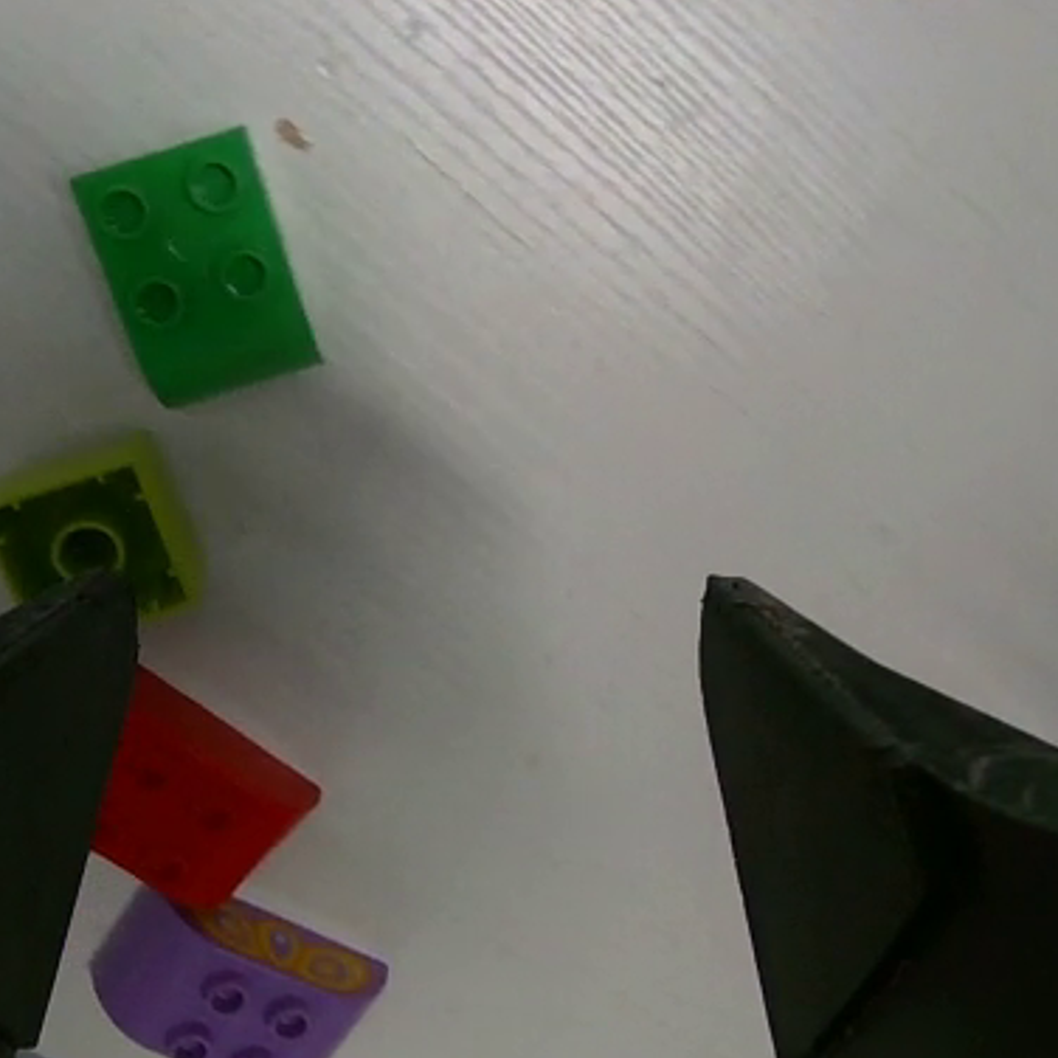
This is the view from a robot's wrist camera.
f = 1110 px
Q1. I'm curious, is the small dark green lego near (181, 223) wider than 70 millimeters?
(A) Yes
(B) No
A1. B

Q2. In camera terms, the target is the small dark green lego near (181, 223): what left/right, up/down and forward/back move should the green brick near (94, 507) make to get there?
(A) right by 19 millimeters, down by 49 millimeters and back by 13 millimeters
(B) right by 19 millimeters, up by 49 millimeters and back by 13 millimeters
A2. B

